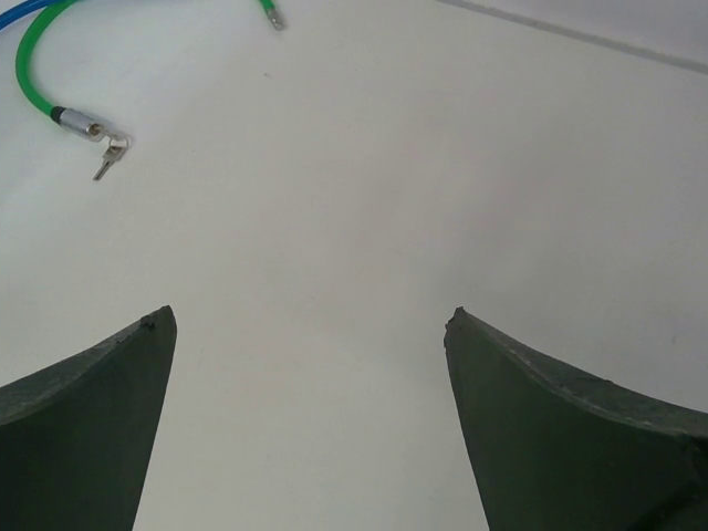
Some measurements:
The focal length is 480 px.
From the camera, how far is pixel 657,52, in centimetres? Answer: I'd say 46.6 cm.
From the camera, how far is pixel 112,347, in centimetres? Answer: I'd say 10.4 cm.
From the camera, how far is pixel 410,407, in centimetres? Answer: I'd say 31.8 cm.
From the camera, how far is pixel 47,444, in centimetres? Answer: I'd say 7.3 cm.
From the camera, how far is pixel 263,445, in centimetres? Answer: I'd say 30.9 cm.
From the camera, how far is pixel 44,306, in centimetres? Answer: I'd say 36.4 cm.
